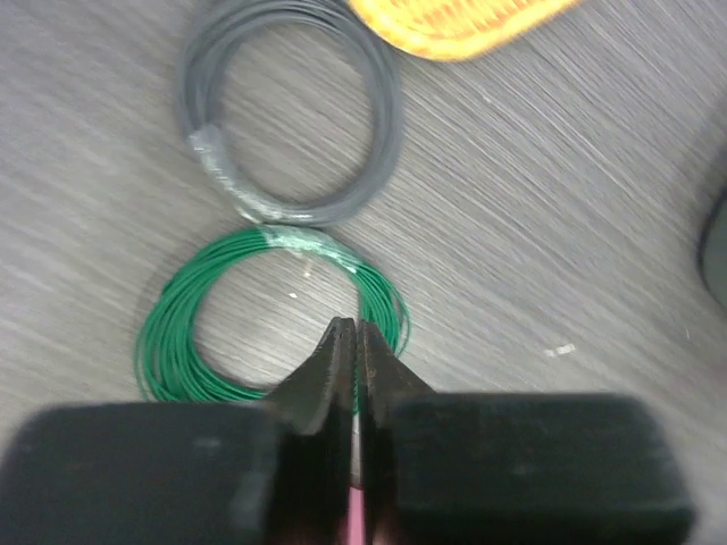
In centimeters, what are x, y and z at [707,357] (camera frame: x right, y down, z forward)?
(26.8, 6.4, 34.5)

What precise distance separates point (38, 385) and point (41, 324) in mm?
33

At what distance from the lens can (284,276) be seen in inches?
9.87

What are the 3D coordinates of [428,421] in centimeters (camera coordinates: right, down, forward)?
(0.5, 1.1, 3.3)

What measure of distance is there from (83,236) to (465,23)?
0.22 metres

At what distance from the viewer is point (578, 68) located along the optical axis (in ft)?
0.89

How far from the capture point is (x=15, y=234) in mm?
214

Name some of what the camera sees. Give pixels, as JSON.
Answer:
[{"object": "grey wire ring", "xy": [387, 115]}, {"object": "green wire ring", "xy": [168, 341]}]

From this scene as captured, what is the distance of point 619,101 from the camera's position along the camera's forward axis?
0.929 feet

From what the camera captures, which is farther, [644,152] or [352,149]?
[644,152]

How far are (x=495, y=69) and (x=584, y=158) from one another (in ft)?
0.27

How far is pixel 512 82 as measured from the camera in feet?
0.86

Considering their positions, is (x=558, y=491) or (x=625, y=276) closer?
(x=558, y=491)

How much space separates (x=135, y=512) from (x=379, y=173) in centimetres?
23.4

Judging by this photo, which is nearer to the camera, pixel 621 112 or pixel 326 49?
pixel 326 49

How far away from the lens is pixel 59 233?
0.22m

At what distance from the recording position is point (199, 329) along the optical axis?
0.24m

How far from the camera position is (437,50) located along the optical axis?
224 mm
